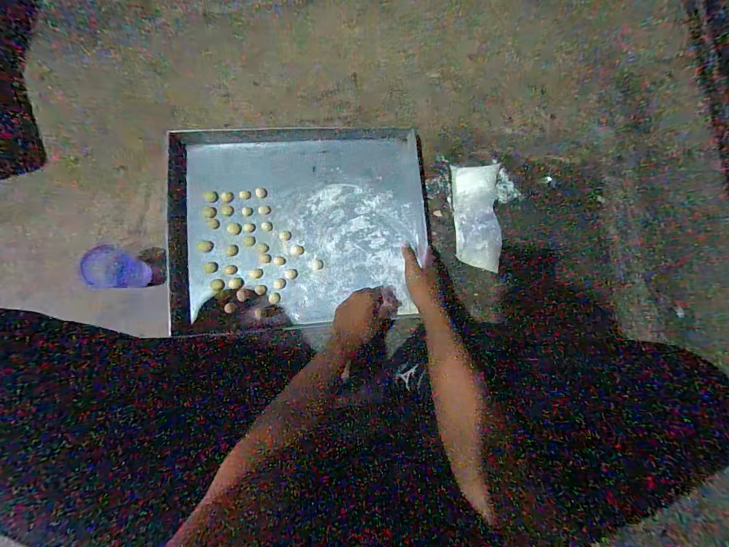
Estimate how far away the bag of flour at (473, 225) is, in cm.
73.7
